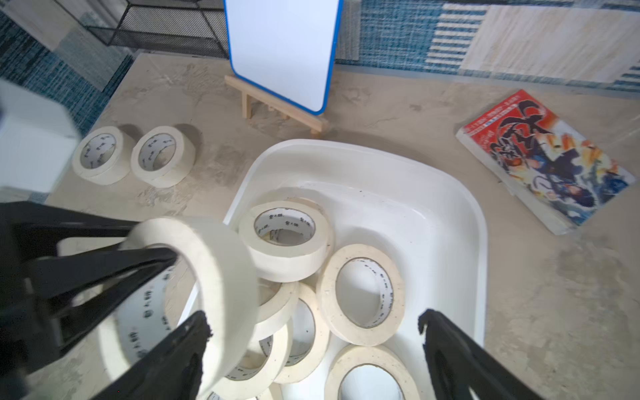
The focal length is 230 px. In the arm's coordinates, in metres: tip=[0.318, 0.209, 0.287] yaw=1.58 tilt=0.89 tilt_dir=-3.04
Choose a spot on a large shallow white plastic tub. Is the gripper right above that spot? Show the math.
Large shallow white plastic tub: pixel (394, 204)
Spot straight below the gripper: (336, 313)
Error right in the image ≈ 0.102 m
Error up in the image ≈ 0.156 m
Image right, in the arm's axes = (cos(yaw), sin(yaw)) = (cos(1.58), sin(1.58)) = (-0.009, 1.000)
Image up, in the arm's axes = (-sin(yaw), cos(yaw)) = (-1.000, -0.009)
Move = error right × image right + error up × image up = 0.102 × (-0.009, 1.000) + 0.156 × (-1.000, -0.009) = (-0.157, 0.101) m
New position = tip + move = (0.318, 0.209) + (-0.157, 0.101) = (0.161, 0.310) m
Distance to move = √((-0.157)² + 0.101²) = 0.187 m
Lined up (within 0.02 m)? 0.187 ≥ 0.02, so no
